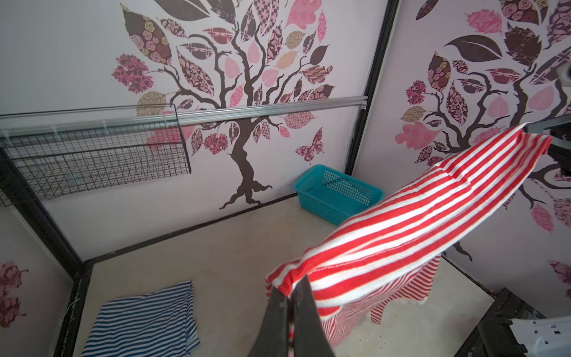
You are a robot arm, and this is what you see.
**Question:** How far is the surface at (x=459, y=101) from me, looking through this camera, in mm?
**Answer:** It's 686 mm away.

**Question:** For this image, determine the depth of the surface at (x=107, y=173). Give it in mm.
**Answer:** Close to 589 mm.

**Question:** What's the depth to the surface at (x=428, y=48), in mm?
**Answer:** Depth: 737 mm.

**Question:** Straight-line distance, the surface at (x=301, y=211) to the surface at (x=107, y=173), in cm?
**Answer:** Around 70.0 cm.

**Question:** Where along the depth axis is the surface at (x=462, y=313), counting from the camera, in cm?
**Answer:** I'd say 60.3 cm.

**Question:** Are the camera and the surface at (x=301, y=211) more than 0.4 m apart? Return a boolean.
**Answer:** True

